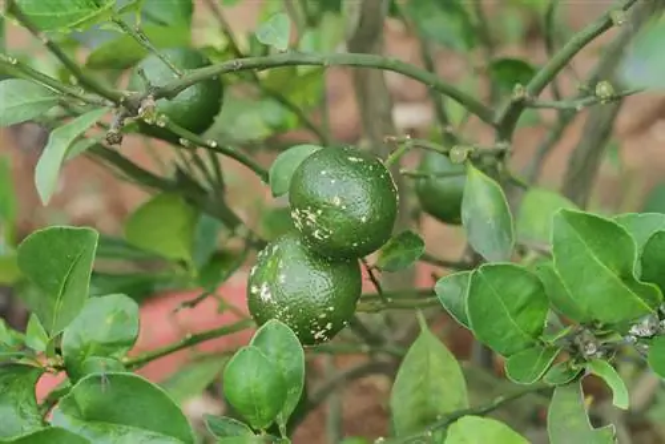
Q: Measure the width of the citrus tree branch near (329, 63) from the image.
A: 0.4 centimetres
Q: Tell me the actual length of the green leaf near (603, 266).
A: I'd put the green leaf near (603, 266) at 4.5 centimetres.
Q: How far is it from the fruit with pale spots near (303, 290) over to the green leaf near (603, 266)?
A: Around 11.1 centimetres.
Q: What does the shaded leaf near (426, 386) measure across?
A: Looks like 3.0 centimetres.
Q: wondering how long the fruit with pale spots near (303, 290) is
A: Roughly 4.1 centimetres at its longest.
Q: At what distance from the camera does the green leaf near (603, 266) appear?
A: I'd estimate 60.3 centimetres.
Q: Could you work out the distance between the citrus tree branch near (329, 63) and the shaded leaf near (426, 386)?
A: Approximately 13.7 centimetres.
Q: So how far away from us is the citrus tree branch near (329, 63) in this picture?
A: Maybe 66.5 centimetres.
